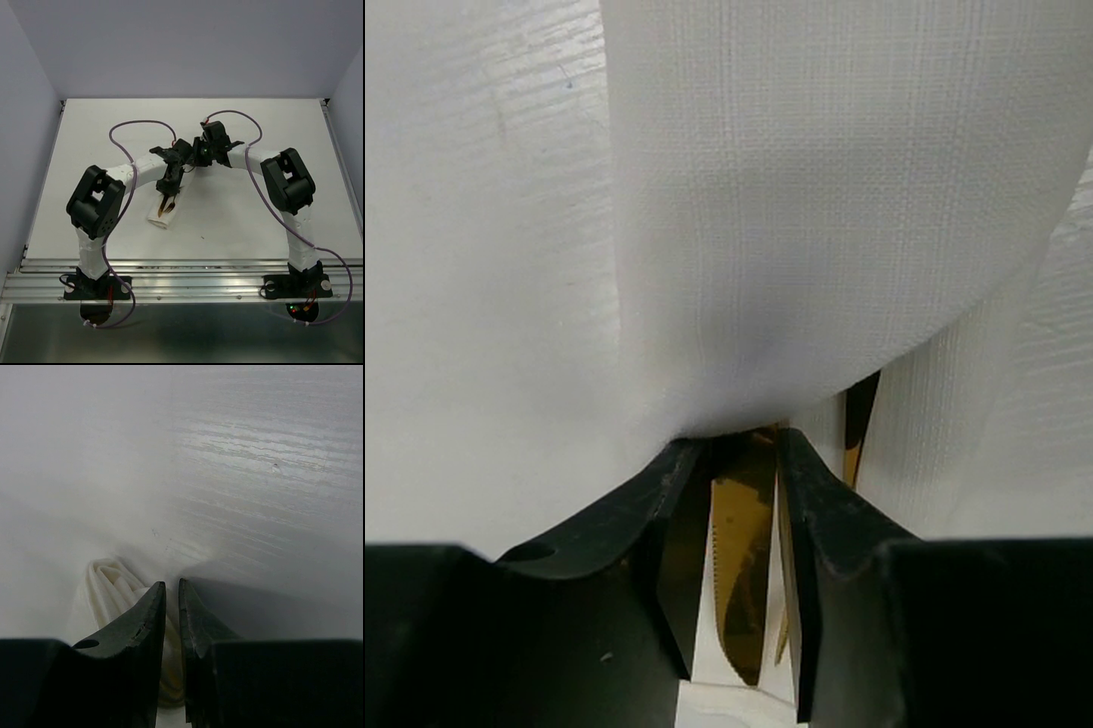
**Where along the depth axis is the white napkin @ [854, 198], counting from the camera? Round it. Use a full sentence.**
The white napkin @ [854, 198] lies at roughly 12 centimetres from the camera.

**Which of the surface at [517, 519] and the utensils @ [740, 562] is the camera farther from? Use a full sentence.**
In terms of distance to the camera, between the surface at [517, 519] and the utensils @ [740, 562] the larger belongs to the surface at [517, 519].

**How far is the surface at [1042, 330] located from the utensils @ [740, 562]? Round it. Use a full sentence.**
In the real scene, the surface at [1042, 330] and the utensils @ [740, 562] are separated by 9 centimetres, point to point.

